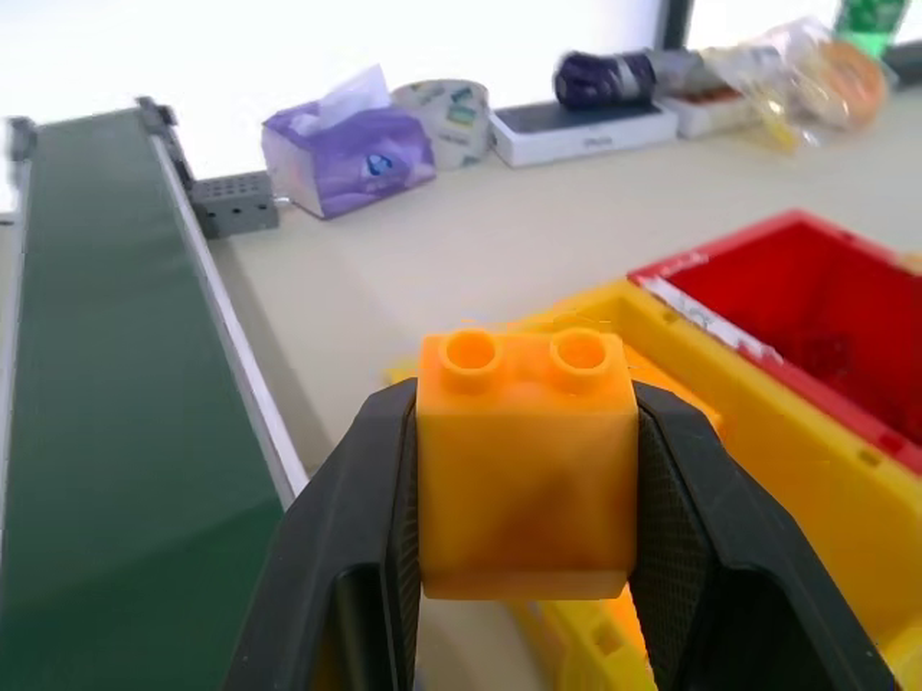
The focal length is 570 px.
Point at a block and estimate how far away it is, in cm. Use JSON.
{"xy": [526, 464], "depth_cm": 8.1}
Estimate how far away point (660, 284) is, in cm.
24.7
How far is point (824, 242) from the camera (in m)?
0.28
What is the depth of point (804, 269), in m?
0.29
